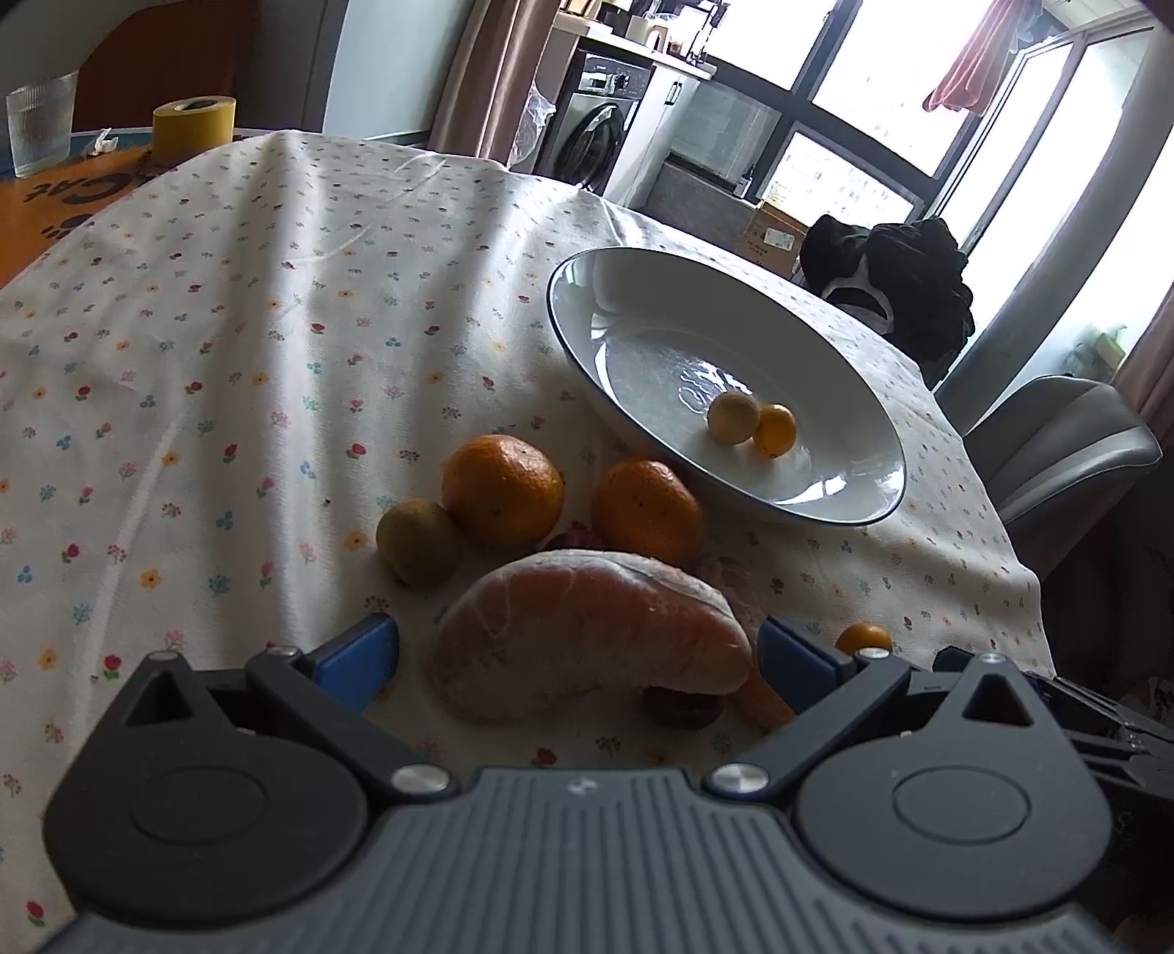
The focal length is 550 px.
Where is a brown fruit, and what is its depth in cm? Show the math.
Position in the image: (417, 541)
Edge pixels: (391, 508), (448, 576)
Size in pixels = √((448 − 391)² + (576 − 508)²) = 89 px
Physical size ≈ 2.7 cm
Distance = focal length × physical size / size in pixels = 550 × 2.7 / 89 = 16.7 cm
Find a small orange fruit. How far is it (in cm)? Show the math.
Position in the image: (642, 508)
Edge pixels: (593, 495), (702, 523)
Size in pixels = √((702 − 593)² + (523 − 495)²) = 113 px
Physical size ≈ 3.8 cm
Distance = focal length × physical size / size in pixels = 550 × 3.8 / 113 = 18.5 cm
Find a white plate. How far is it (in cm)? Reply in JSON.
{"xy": [662, 332], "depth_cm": 30.8}
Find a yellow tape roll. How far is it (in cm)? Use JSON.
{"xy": [185, 127], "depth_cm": 28.6}
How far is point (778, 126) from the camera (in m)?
2.171
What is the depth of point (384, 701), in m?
0.139
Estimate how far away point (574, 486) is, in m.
0.220
